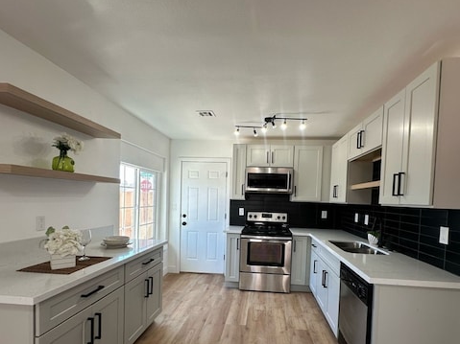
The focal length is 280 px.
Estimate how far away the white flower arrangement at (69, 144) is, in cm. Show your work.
Edges: (52, 141), (82, 146)
Physical span ≈ 23.0 cm
Apparent span = √((82 − 52)² + (146 − 141)²) = 30 px
Distance = focal length × physical span ÷ apparent span = 280 × 23.0 ÷ 30 = 214.7 cm
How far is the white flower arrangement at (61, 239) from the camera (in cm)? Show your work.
Edges: (43, 245), (83, 245)
Physical span ≈ 24.9 cm
Apparent span = 83 − 43 = 40 px
Distance = focal length × physical span ÷ apparent span = 280 × 24.9 ÷ 40 = 174.3 cm
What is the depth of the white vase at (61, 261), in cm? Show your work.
Edges: (49, 263), (76, 260)
Physical span ≈ 16.4 cm
Apparent span = √((76 − 49)² + (263 − 260)²) = 27 px
Distance = focal length × physical span ÷ apparent span = 280 × 16.4 ÷ 27 = 170.1 cm
